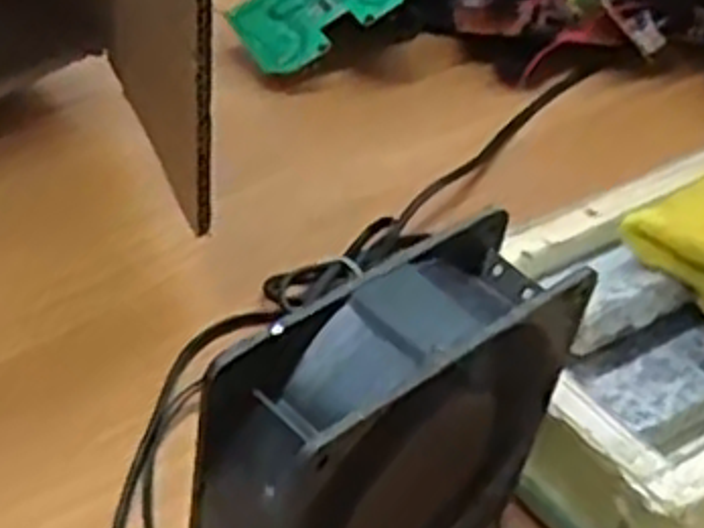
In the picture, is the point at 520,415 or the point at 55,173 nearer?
the point at 520,415

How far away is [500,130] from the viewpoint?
2.022ft

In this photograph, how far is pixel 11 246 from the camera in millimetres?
508

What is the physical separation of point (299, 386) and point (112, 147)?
0.923 feet

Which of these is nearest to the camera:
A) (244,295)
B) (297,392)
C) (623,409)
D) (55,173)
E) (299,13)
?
(297,392)

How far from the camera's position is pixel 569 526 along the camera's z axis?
0.42 metres

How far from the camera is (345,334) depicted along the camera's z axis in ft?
1.05

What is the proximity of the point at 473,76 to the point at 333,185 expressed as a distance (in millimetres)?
131

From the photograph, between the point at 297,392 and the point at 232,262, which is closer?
the point at 297,392

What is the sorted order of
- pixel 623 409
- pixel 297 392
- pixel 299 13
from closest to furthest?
pixel 297 392, pixel 623 409, pixel 299 13

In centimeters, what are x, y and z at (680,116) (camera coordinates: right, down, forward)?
(18.1, -8.1, 66.7)

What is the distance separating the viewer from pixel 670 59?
67.8 centimetres

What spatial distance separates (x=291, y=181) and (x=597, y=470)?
0.730 feet

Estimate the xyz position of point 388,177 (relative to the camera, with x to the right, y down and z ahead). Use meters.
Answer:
(0.018, -0.042, 0.584)

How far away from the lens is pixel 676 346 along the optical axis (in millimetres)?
475

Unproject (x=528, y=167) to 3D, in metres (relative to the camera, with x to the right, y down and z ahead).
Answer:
(0.089, -0.049, 0.610)

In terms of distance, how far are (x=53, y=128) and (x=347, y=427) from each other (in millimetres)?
331

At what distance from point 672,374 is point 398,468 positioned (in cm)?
13.4

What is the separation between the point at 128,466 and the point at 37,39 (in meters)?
0.26

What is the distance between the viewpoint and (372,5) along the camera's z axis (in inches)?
24.41

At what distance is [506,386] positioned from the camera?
0.39 meters

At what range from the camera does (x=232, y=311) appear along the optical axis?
1.600ft
